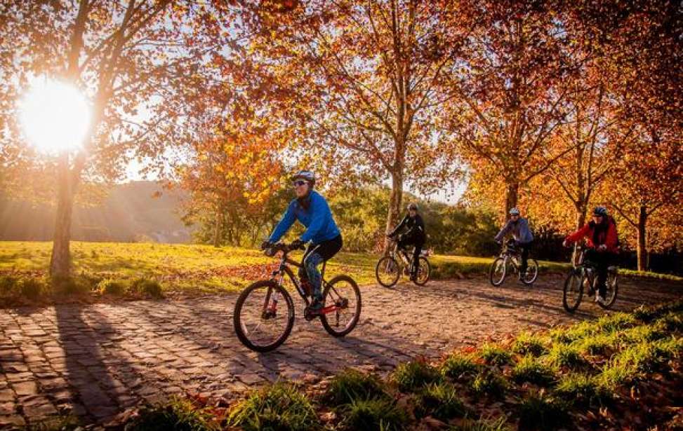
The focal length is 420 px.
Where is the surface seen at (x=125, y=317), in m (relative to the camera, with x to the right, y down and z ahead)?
(-3.94, 1.87, 7.73)

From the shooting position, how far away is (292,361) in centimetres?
570

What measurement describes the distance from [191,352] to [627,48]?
726 inches

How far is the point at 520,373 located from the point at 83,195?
4224 centimetres

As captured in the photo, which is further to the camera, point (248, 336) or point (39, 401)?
point (248, 336)

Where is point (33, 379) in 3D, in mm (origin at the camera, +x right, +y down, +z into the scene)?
(-3244, 1729, 4465)

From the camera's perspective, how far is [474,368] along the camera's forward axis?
5254mm

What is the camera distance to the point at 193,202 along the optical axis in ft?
145

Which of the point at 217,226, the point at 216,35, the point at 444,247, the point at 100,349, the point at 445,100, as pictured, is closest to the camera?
the point at 100,349

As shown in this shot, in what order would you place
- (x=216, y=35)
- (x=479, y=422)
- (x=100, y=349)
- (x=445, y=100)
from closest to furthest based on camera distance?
(x=479, y=422) < (x=100, y=349) < (x=216, y=35) < (x=445, y=100)

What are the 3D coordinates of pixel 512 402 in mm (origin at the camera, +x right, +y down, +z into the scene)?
(1853, 2028, 4590)

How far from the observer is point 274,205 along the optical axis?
177ft

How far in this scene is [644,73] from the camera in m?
17.2

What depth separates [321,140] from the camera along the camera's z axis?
16578mm

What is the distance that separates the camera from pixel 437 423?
3965 millimetres

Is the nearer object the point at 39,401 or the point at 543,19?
the point at 39,401

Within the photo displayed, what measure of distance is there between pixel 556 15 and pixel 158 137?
13873 mm

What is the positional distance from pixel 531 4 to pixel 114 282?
14552 millimetres

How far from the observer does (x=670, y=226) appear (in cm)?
4009

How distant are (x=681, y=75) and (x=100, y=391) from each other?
1996 cm

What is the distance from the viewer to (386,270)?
1401 centimetres

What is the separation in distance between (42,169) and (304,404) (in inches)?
911

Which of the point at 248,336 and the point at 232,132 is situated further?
the point at 232,132
